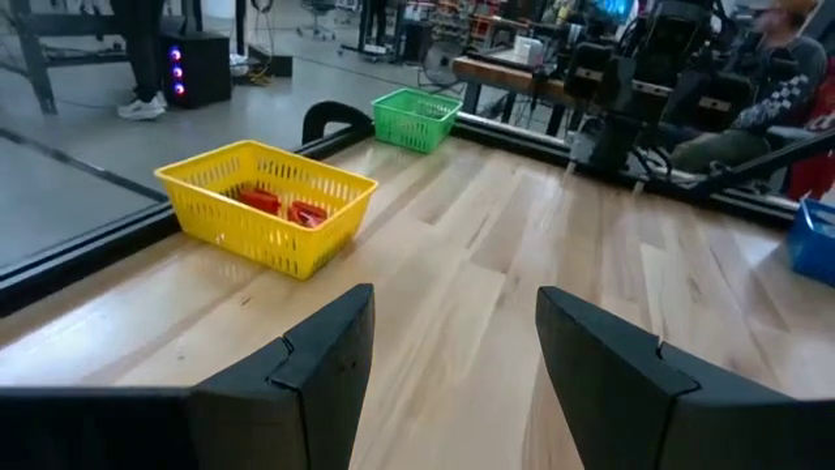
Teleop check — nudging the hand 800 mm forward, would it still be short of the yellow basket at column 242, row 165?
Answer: Nope
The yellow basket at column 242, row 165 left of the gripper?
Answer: Yep
